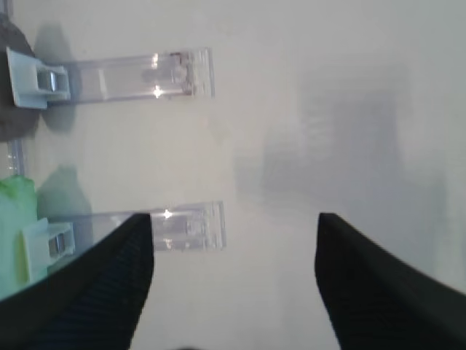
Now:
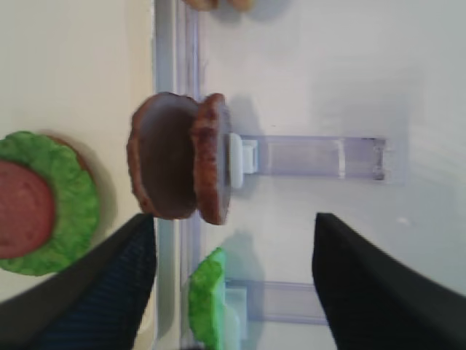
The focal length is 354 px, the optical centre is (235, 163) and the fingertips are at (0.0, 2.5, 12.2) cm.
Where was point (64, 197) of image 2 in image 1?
out of view
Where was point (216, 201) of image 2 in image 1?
out of view
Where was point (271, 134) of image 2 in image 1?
[83, 59]
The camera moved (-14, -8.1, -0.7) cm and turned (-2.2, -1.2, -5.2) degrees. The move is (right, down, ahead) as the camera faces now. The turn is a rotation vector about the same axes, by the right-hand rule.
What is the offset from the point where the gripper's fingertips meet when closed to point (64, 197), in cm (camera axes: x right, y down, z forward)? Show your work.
Match in image 1: out of view, so can't triangulate
Depth ≈ 29.1 cm
Right of the camera ≈ -13.9 cm
Down from the camera ≈ 2.7 cm
Offset = (right, down, depth) − fingertips = (-13.9, 2.7, 29.1) − (0.0, 2.5, 12.2) = (-13.9, 0.2, 16.9) cm
Would closing now pinch that exact spot? no
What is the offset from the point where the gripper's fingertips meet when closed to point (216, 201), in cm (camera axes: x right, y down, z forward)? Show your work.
Match in image 1: out of view, so can't triangulate
Depth ≈ 21.3 cm
Right of the camera = (x − centre x) × depth ÷ focal length = (216 − 235) × 21.3 ÷ 354 = -1.1 cm
Down from the camera = (y − centre y) × depth ÷ focal length = (201 − 163) × 21.3 ÷ 354 = 2.3 cm
Offset = (right, down, depth) − fingertips = (-1.1, 2.3, 21.3) − (0.0, 2.5, 12.2) = (-1.1, -0.2, 9.1) cm
Would closing now pinch that exact spot? no
